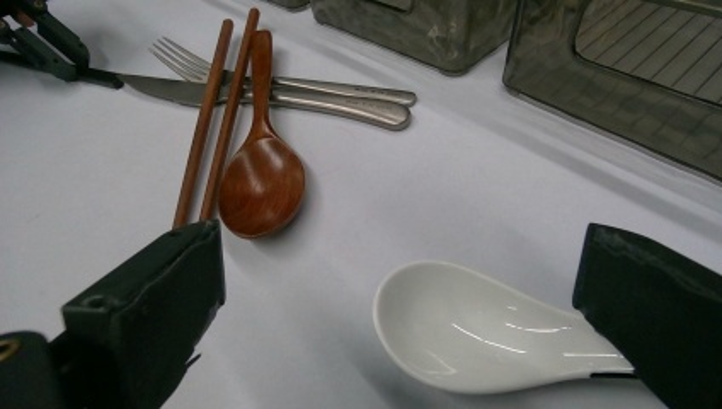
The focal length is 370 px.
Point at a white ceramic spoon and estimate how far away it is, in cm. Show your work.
Position in the image: (477, 336)
Edge pixels: (374, 296), (578, 379)
Apparent span = √((578 − 374)² + (379 − 296)²) = 220 px
Real span ≈ 6.7 cm
Distance = focal length × real span / apparent span = 370 × 6.7 / 220 = 11.3 cm
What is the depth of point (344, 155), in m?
0.196
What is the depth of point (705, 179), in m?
0.155
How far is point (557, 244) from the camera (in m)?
0.147
